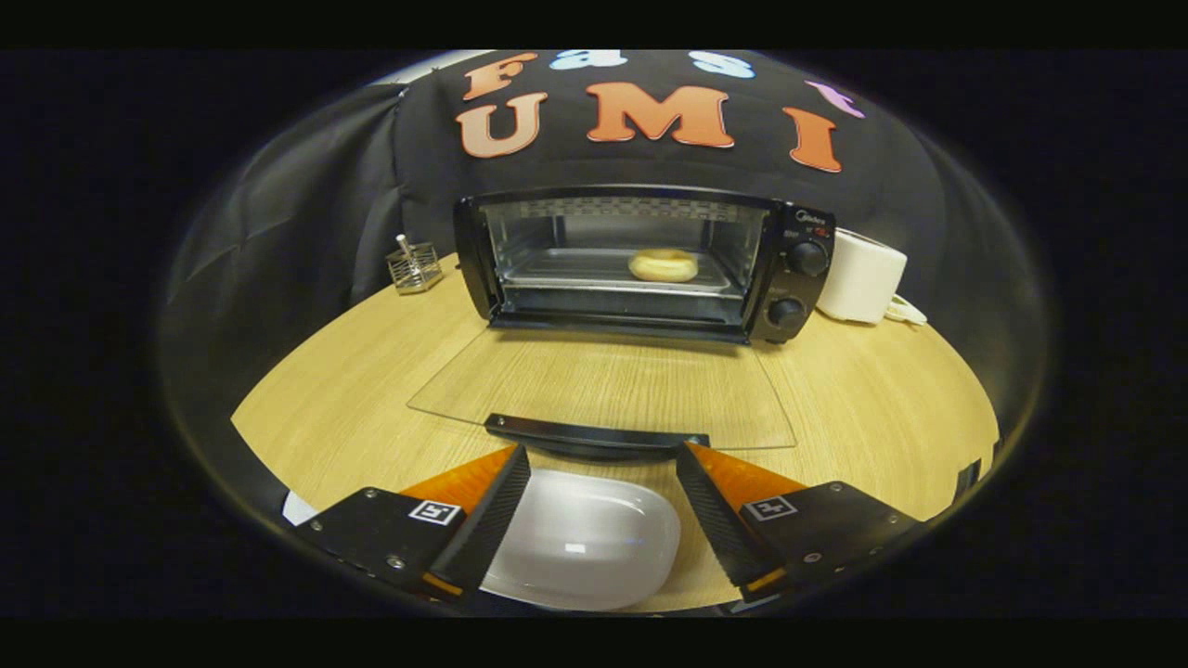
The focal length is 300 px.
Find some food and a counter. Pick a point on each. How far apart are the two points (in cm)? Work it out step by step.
Food: pixel (663, 265), depth: about 33.4 cm
Counter: pixel (352, 408), depth: about 27.0 cm
Offset in the image plane: about 42.2 cm
Depth offset = 33.4 - 27.0 = 6.4 cm
Distance = sqrt(offset in the image plane^2 + depth offset^2) = sqrt(42.2^2 + 6.4^2) = 42.7 cm
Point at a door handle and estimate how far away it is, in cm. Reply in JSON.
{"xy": [595, 436], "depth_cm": 20.8}
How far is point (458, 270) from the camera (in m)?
0.69
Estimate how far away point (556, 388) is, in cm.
31.0
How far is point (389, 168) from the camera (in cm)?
70.0
